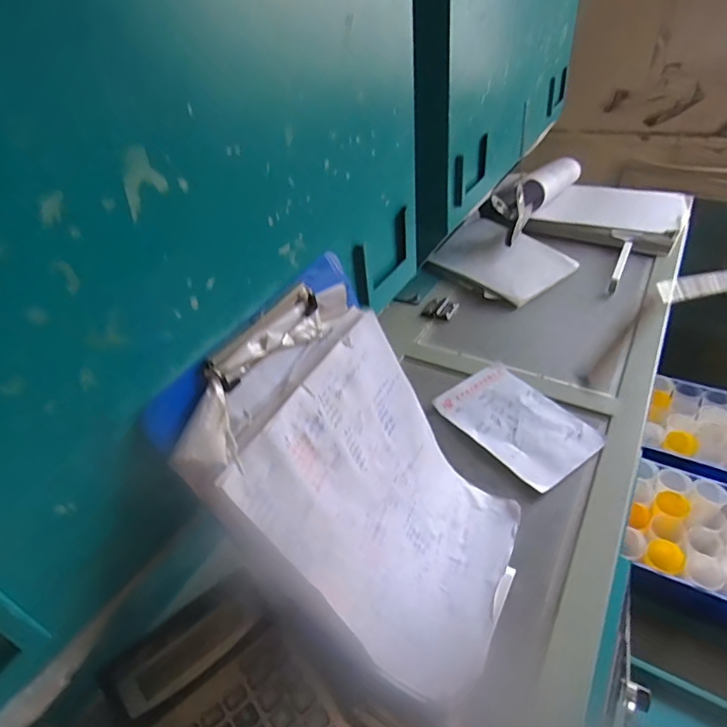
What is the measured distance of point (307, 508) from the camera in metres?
0.37

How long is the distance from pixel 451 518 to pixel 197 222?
0.36m

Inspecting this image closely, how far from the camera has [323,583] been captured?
36.4 cm

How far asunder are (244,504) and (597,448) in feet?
1.48

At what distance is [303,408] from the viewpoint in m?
0.38

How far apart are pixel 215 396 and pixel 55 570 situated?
130 mm

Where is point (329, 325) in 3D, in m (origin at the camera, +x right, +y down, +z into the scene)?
(-0.029, -0.033, 0.426)

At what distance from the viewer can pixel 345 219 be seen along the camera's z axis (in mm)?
448

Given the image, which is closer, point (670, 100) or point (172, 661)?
point (172, 661)

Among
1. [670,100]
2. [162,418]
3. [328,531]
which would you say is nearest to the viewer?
[162,418]

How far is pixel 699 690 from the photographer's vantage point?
79.8 centimetres

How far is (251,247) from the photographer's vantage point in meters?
0.35

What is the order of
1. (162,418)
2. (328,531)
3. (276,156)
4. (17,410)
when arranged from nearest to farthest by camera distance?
1. (17,410)
2. (162,418)
3. (276,156)
4. (328,531)

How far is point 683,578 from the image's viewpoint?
2.846 feet

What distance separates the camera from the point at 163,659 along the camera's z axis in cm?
42.3

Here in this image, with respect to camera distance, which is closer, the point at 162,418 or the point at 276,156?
the point at 162,418

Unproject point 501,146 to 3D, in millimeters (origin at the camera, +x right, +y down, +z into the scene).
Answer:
(241, -378, 861)

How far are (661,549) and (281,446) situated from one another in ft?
2.82

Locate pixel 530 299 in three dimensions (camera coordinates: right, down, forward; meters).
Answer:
(0.284, -0.108, 0.839)

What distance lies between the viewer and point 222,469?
31.9cm

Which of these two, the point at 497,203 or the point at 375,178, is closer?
the point at 375,178

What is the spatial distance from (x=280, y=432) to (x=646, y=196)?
1018 mm

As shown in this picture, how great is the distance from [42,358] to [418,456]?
34.3 cm
